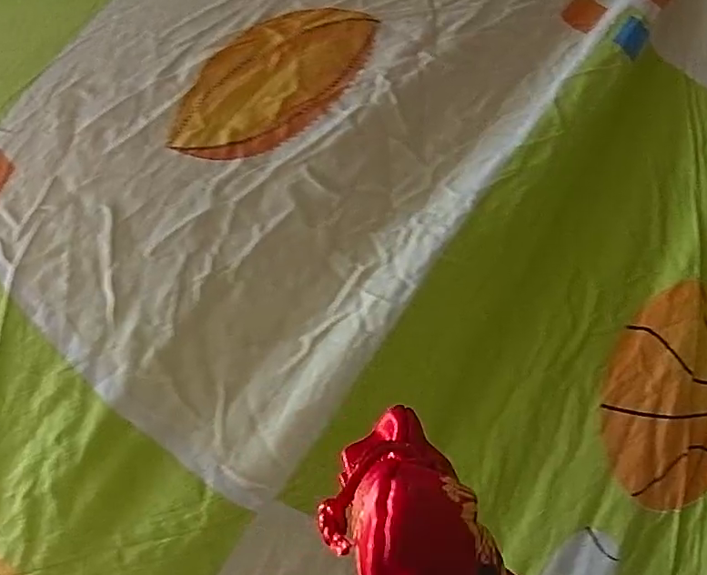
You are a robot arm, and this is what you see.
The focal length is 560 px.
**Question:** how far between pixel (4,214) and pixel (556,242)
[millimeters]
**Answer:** 405 millimeters.

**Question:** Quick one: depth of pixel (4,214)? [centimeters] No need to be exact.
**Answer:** 37 centimeters.

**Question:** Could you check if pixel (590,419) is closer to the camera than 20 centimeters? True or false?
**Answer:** False.

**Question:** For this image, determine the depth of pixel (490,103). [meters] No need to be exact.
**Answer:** 0.38 meters.

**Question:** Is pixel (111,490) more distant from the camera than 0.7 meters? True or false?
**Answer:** False.

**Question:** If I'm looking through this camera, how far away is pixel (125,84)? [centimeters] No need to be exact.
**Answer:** 39 centimeters.

